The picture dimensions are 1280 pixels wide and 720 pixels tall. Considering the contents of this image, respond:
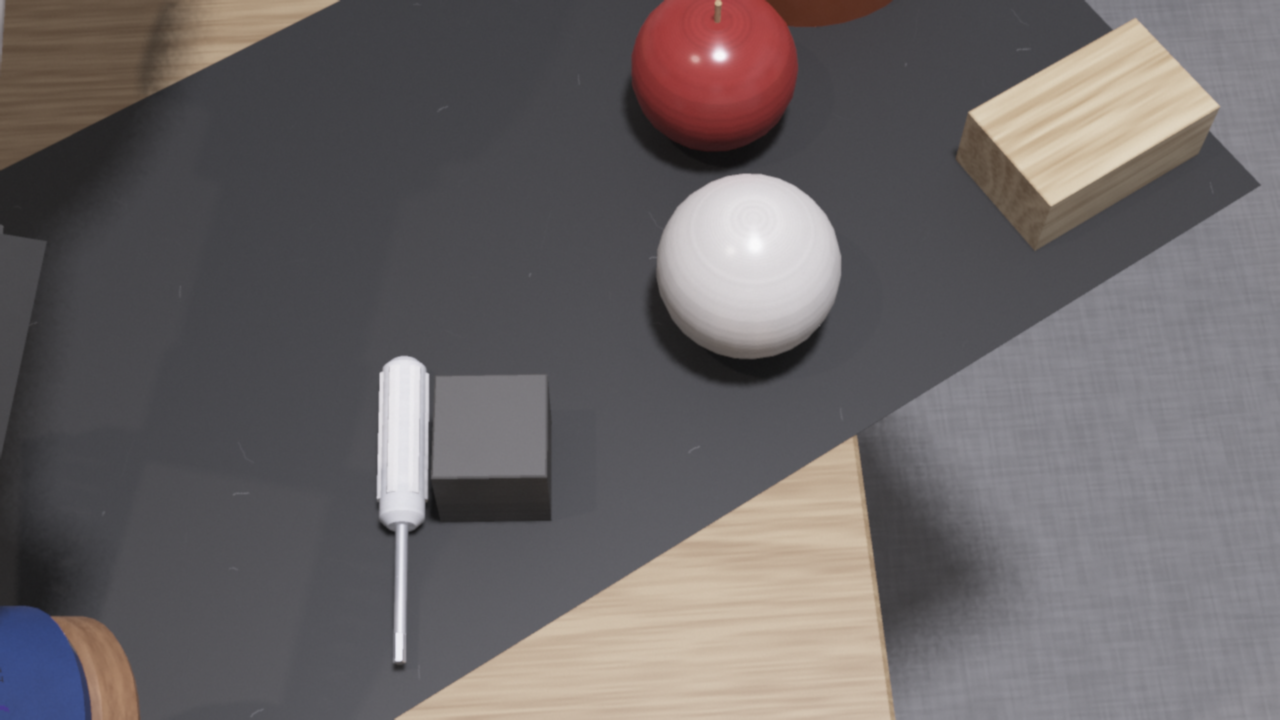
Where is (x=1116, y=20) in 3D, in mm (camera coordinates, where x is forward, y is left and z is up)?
(1563, -390, 278)

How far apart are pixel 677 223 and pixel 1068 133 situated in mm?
158

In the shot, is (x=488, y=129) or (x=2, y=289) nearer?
(x=2, y=289)

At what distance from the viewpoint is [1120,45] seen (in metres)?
0.737

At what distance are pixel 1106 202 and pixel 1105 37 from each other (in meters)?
0.064

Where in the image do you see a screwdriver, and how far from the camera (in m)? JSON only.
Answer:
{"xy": [402, 470], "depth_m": 0.671}

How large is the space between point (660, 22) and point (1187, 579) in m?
0.778

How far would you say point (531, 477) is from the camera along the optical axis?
646 mm

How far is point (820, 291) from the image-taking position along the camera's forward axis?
670 millimetres

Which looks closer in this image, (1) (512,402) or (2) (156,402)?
(1) (512,402)

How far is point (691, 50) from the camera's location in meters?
0.707

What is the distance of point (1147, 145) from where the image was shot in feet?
2.348

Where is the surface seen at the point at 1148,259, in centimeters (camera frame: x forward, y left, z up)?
(145.8, -38.8, 7.7)

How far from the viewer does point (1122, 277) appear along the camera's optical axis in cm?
145.0

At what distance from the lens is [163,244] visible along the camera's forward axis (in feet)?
2.405

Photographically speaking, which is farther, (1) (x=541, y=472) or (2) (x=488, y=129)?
(2) (x=488, y=129)

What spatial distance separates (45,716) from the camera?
0.505 metres

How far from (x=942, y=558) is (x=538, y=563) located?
719mm
